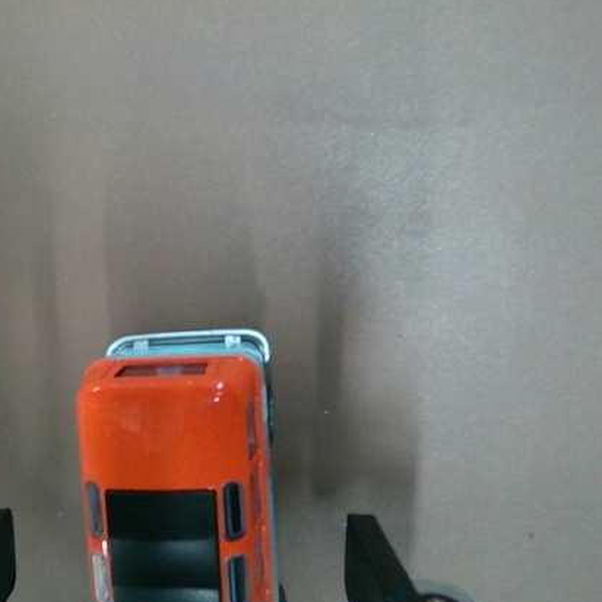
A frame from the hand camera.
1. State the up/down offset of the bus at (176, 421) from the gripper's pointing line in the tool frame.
Up by 4 cm
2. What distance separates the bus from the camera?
Roughly 12 cm
